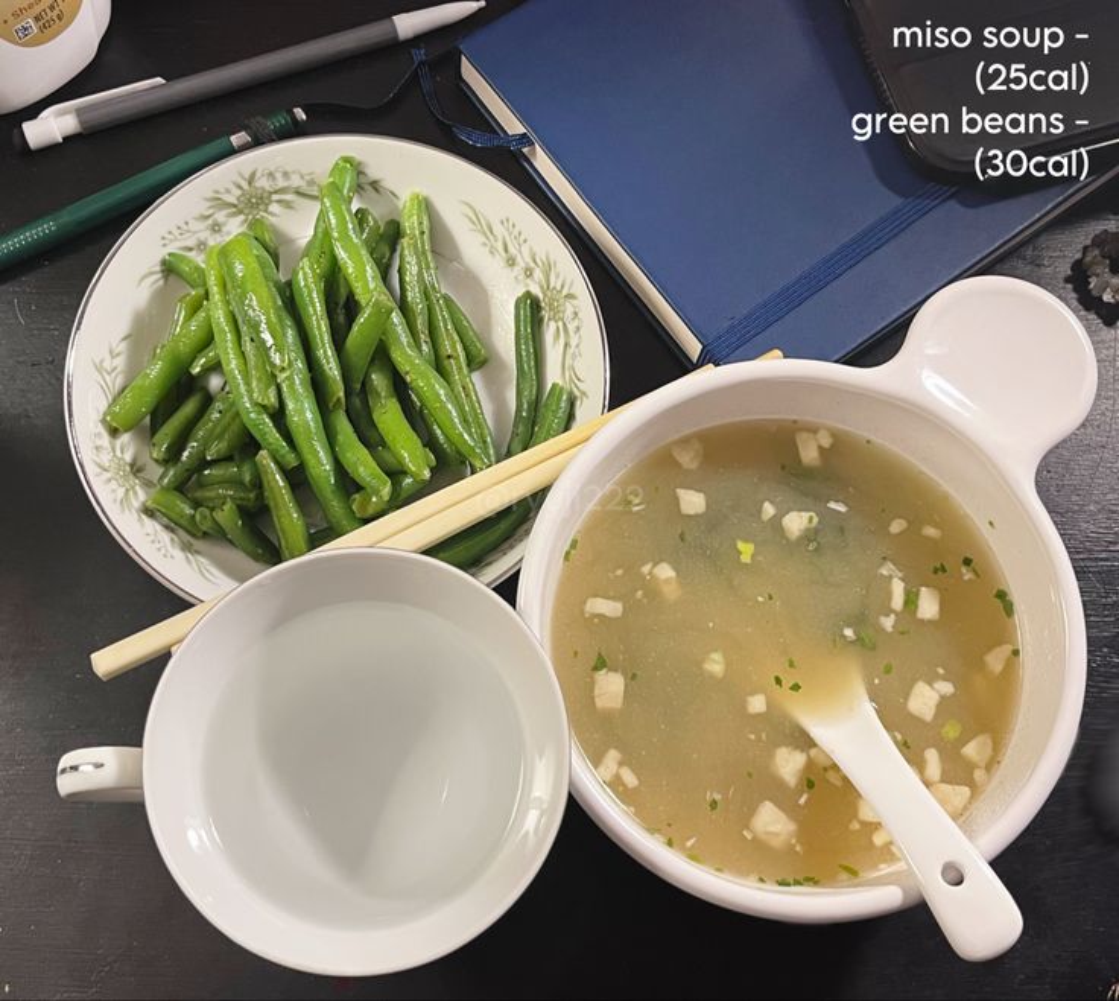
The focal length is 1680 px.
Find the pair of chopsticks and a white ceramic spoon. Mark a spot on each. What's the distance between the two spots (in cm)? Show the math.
Pair of chopsticks: at (394, 533), depth ≈ 46.7 cm
White ceramic spoon: at (914, 823), depth ≈ 41.5 cm
Offset in the image plane ≈ 15.1 cm
Depth offset = 46.7 − 41.5 = 5.2 cm
Total distance = √(offset in the image plane² + depth offset²) = √(15.1² + 5.2²) = 16.0 cm
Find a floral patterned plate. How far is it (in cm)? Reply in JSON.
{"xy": [289, 200], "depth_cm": 52.8}
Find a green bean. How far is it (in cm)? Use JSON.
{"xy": [295, 388], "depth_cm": 49.5}
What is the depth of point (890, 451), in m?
0.466
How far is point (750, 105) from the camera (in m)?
0.543
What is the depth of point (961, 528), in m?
0.462
